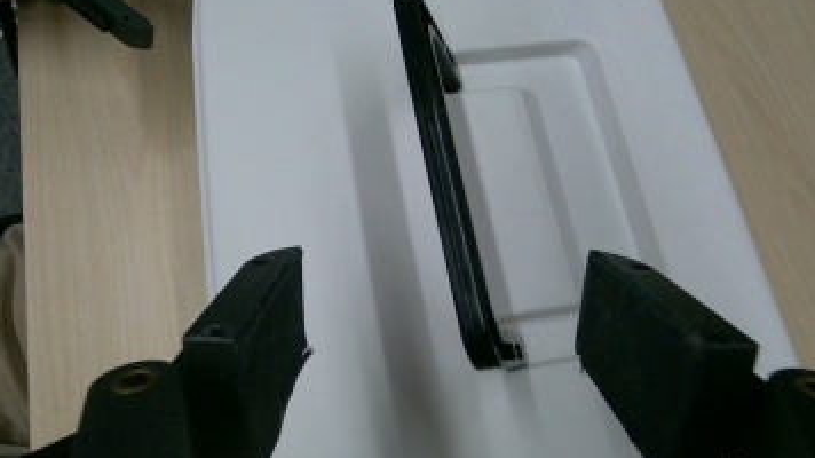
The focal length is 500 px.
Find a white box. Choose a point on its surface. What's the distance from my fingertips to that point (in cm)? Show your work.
Where the fingertips would meet: pixel (432, 274), depth ≈ 11.2 cm
White box: pixel (298, 143), depth ≈ 16.6 cm
Forward = object depth - fingertip depth = 16.6 - 11.2 = 5.4 cm
Right of the fingertips ≈ -4.0 cm
Down from the fingertips ≈ -4.0 cm
Total distance = √(forward² + right² + down²) = √(5.4² + (-4.0)² + (-4.0)²) = 7.8 cm
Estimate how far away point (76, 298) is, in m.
0.291
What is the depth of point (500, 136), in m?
0.168
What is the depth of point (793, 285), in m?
0.312
